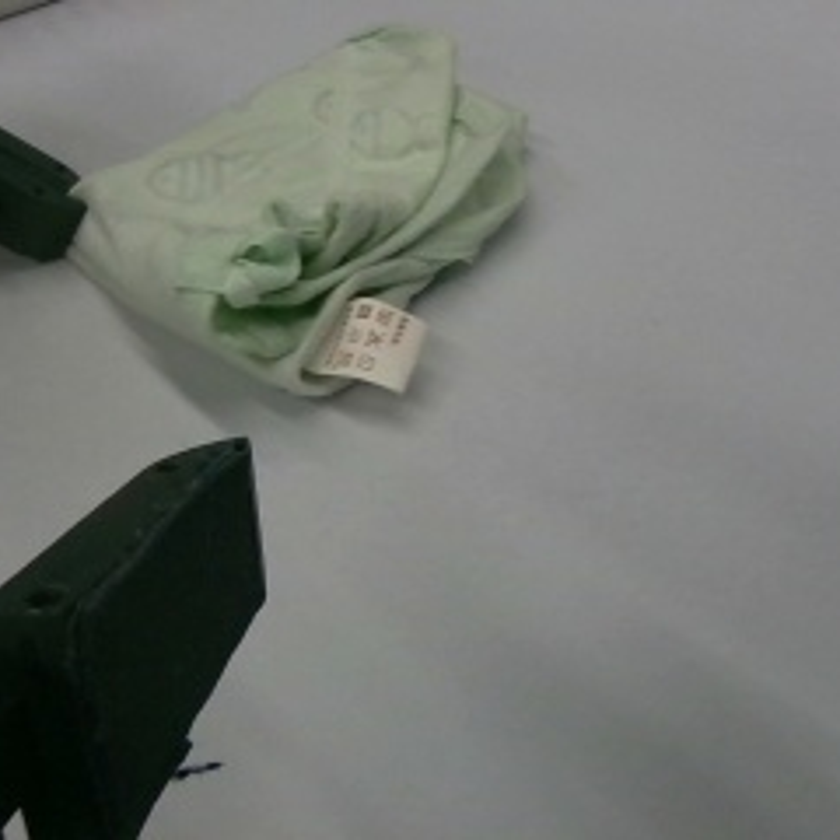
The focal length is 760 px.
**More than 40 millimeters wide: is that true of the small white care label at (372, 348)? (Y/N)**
N

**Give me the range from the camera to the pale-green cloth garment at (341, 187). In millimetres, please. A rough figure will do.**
approx. 201 millimeters

